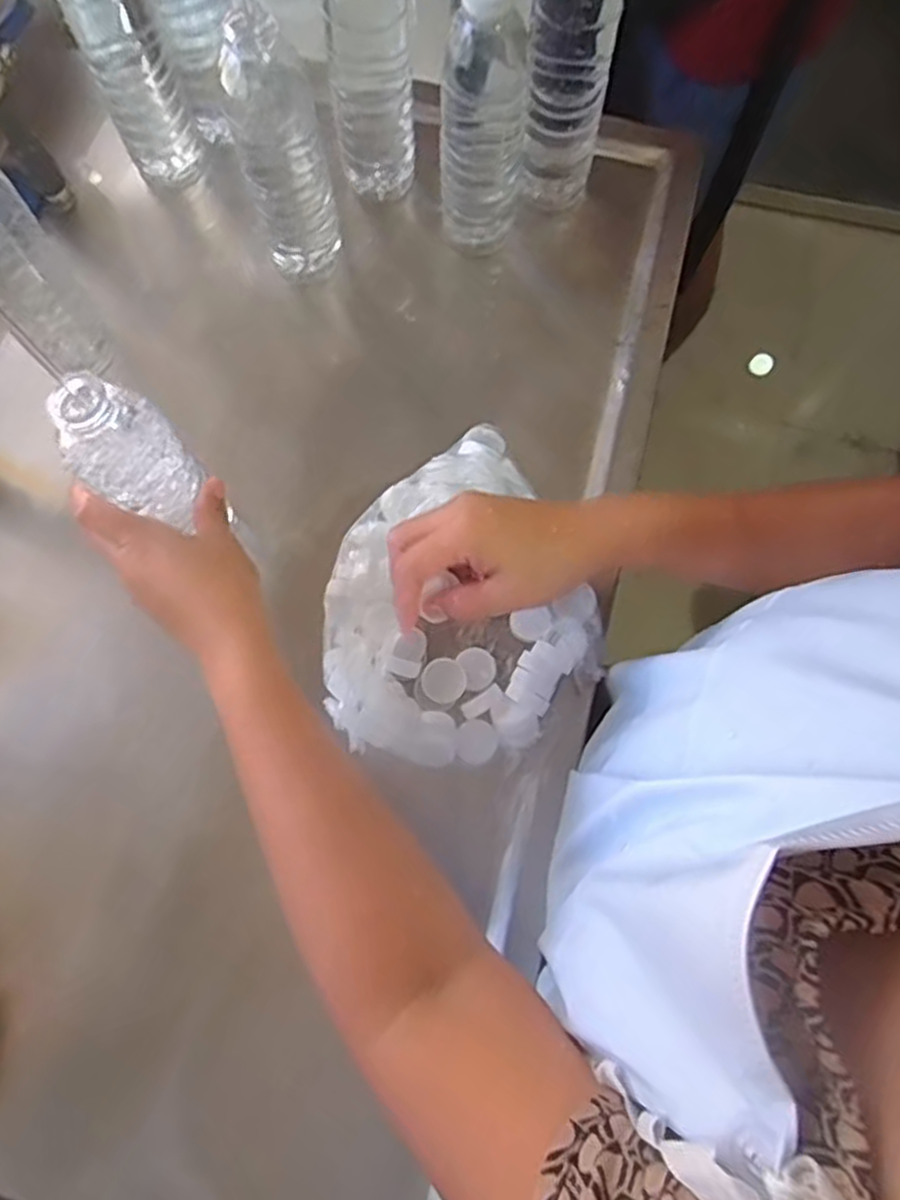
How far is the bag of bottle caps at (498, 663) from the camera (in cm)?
52.5
